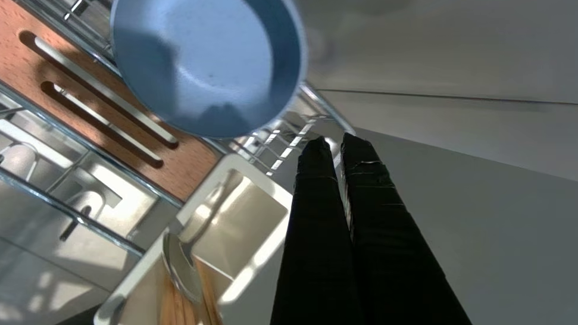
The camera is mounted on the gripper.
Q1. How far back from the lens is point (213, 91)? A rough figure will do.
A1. 30 centimeters.

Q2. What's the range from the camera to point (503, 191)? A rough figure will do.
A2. 26 centimeters.

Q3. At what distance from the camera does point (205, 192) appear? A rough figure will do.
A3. 30 centimeters.

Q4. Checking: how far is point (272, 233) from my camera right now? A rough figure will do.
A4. 31 centimeters.

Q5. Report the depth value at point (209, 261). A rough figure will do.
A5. 31 centimeters.

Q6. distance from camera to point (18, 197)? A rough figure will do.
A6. 77 centimeters.

